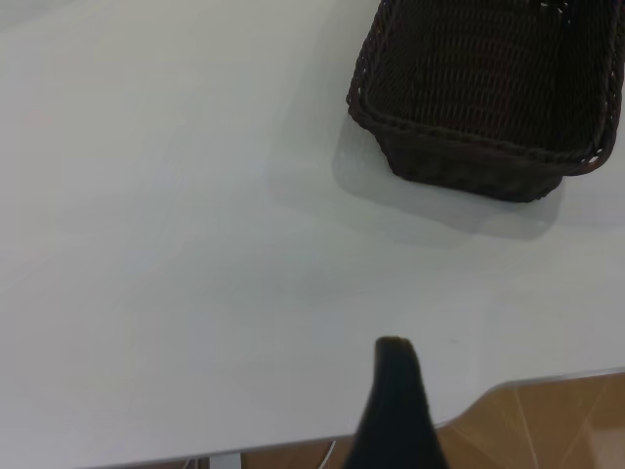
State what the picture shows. A dark woven basket sits on a plain white tabletop, with a blurry dark gripper part at the bottom edge and a brown floor beyond the table.
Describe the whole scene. A white table surface fills most of the view, with an empty-looking dark woven basket near the upper right. A blurry dark part of the gripper reaches in from the bottom, and a brown floor shows past the table's edge.
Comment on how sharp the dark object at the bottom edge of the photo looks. It is blurry and out of focus.
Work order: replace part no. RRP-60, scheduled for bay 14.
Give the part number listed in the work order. RRP-60
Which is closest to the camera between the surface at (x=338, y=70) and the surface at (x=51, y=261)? surface at (x=51, y=261)
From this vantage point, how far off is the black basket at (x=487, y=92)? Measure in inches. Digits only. 23.0
